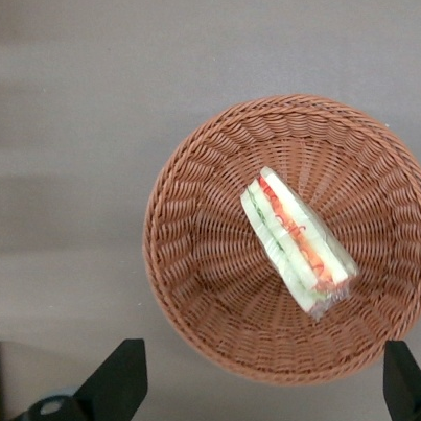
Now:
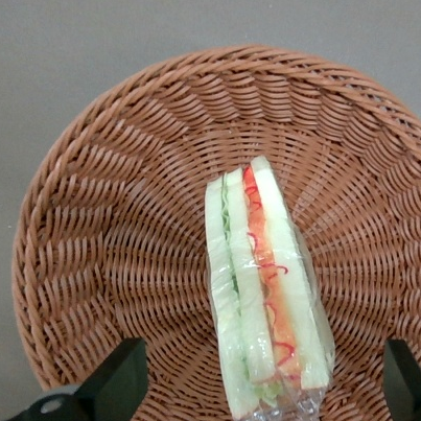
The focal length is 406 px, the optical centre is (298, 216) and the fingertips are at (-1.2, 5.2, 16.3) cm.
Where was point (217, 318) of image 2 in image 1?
[277, 268]
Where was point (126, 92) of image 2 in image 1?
[173, 164]
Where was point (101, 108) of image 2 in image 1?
[163, 179]
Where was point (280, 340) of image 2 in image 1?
[314, 264]
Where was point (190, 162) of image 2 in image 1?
[224, 187]
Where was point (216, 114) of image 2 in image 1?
[227, 152]
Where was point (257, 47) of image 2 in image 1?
[236, 105]
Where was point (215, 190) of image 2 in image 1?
[246, 199]
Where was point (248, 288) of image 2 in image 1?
[287, 245]
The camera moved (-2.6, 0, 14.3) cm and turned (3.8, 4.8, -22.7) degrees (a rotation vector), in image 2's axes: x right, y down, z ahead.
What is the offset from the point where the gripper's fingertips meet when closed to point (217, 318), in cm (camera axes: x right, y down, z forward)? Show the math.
In image 1: (277, 268)
Lens distortion: small
With the camera's turn undone = (277, 268) rotated by (-3.8, -4.8, 22.7) degrees = (219, 276)
Disparity in y = 276 − 318 = -42 px
Pixels from centre = 276 − 216 = 60 px
Depth = (focal length × move down − pixels from centre × move ahead) ÷ disparity = (406 × 0 − 60 × 14.3) ÷ (-42) = (0 − 858) ÷ (-42) = -858 ÷ (-42) = 20.4 cm
Right of the camera = (x − centre x) × depth ÷ focal length = (217 − 298) × 20.4 ÷ 406 = -4.1 cm
Down from the camera = (y − centre y) × depth ÷ focal length = (318 − 216) × 20.4 ÷ 406 = 5.1 cm
Offset = (right, down, depth) − fingertips = (-4.1, 5.1, 20.4) − (-1.2, 5.2, 16.3) = (-2.9, -0.1, 4.1) cm
Would the fingertips close on that exact spot? no
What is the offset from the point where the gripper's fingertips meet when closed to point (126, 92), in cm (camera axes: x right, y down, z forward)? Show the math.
In image 1: (173, 164)
Lens distortion: small
With the camera's turn undone = (173, 164) rotated by (-3.8, -4.8, 22.7) degrees = (162, 138)
Disparity in y = 138 − 92 = 46 px
Pixels from centre = 138 − 216 = -78 px
Depth = (focal length × move down − pixels from centre × move ahead) ÷ disparity = (406 × 0 − (-78) × 14.3) ÷ 46 = (0 − (-1115.4)) ÷ 46 = 1115.4 ÷ 46 = 24.2 cm
Right of the camera = (x − centre x) × depth ÷ focal length = (126 − 298) × 24.2 ÷ 406 = -10.3 cm
Down from the camera = (y − centre y) × depth ÷ focal length = (92 − 216) × 24.2 ÷ 406 = -7.4 cm
Offset = (right, down, depth) − fingertips = (-10.3, -7.4, 24.2) − (-1.2, 5.2, 16.3) = (-9.1, -12.6, 7.9) cm
Would the fingertips close on that exact spot? no
